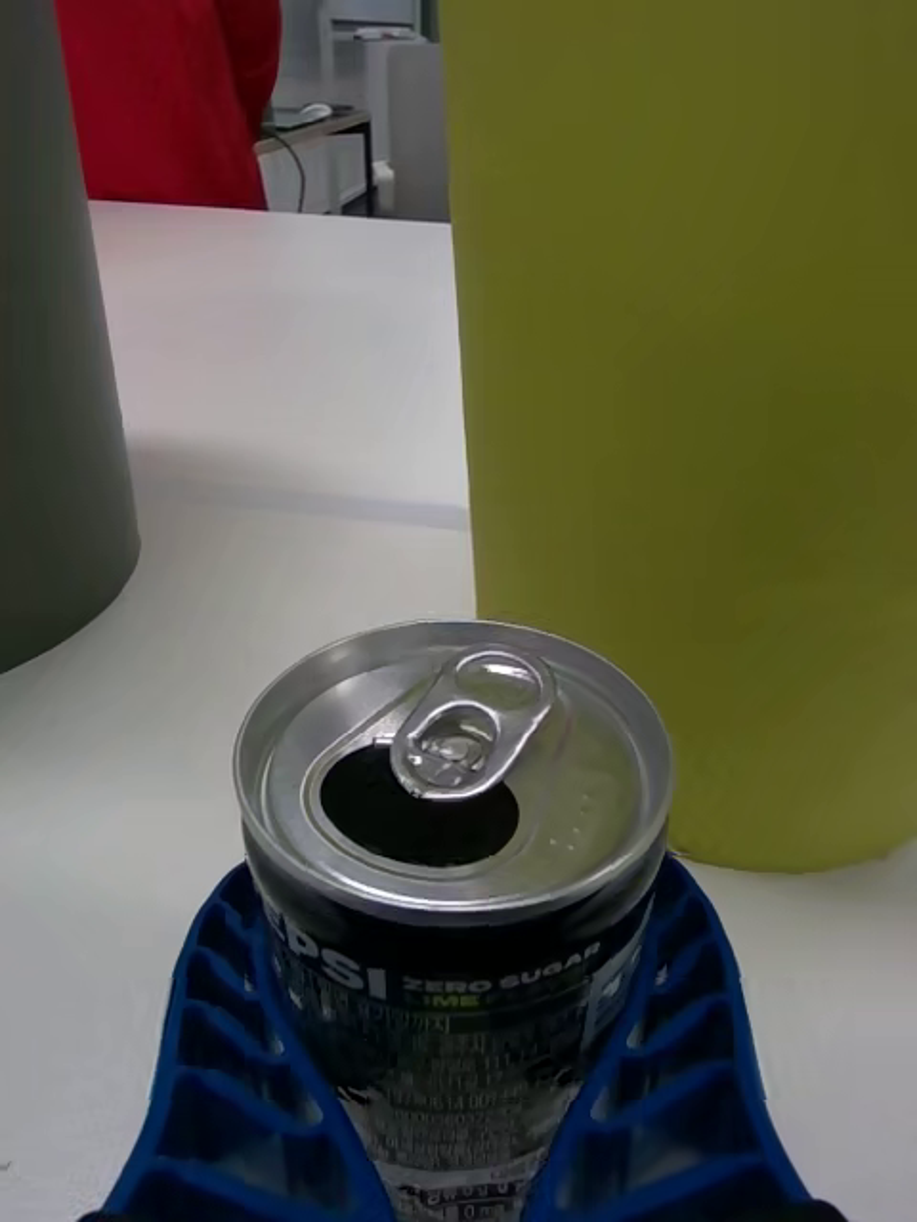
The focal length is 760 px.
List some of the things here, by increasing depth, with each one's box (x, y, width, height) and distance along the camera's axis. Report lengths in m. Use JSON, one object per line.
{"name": "yellow-green cylinder", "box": [443, 0, 474, 871], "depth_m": 0.108}
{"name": "dark gray cylinder", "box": [0, 0, 139, 672], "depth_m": 0.254}
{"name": "white computer mouse", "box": [300, 101, 32, 21], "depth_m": 2.323}

